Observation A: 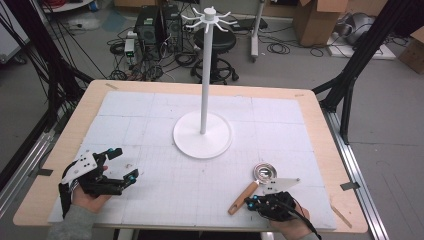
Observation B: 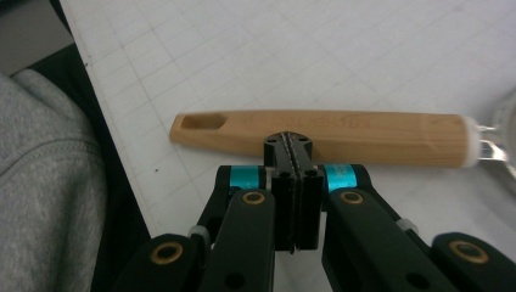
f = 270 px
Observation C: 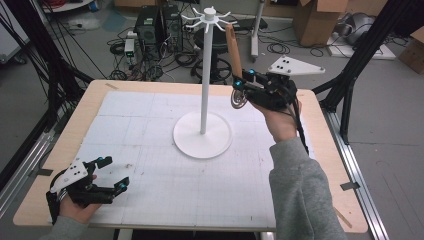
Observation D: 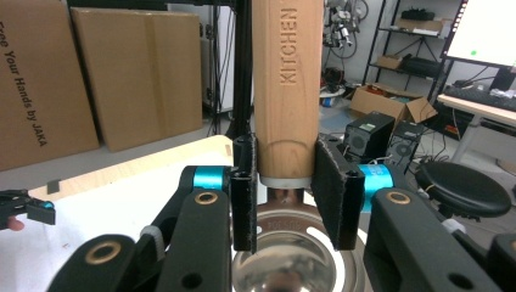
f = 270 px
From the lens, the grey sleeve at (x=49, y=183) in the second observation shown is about 176 millimeters away.
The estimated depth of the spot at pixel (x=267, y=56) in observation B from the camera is 150 millimeters.
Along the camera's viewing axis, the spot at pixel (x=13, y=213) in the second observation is 160 millimeters out.
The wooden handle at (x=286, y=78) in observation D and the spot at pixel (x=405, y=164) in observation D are 1744 millimeters apart.
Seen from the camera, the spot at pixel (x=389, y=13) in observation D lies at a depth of 2628 millimeters.
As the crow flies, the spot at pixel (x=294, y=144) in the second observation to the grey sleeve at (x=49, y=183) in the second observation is 176 millimeters.
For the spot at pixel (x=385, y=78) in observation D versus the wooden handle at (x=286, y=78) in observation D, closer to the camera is the wooden handle at (x=286, y=78) in observation D.
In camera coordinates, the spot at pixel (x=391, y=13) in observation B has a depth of 147 millimeters.
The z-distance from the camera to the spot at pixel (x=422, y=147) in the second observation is 102 millimeters.
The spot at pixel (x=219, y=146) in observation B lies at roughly 125 millimeters from the camera.
